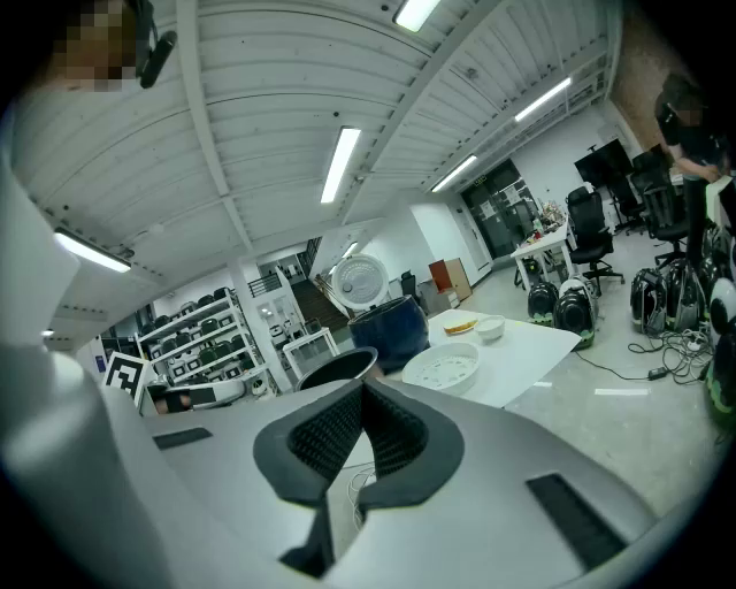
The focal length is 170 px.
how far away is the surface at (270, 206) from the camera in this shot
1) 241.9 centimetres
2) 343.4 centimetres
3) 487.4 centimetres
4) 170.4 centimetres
1
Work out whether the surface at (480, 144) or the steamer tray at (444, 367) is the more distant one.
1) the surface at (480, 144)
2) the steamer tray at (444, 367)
1
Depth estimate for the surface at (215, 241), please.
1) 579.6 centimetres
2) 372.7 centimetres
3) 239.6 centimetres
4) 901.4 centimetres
3
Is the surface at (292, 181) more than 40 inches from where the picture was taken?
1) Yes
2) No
1
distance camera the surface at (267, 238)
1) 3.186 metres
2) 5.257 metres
1
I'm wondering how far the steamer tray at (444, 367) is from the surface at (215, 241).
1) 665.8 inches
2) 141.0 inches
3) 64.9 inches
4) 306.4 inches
2
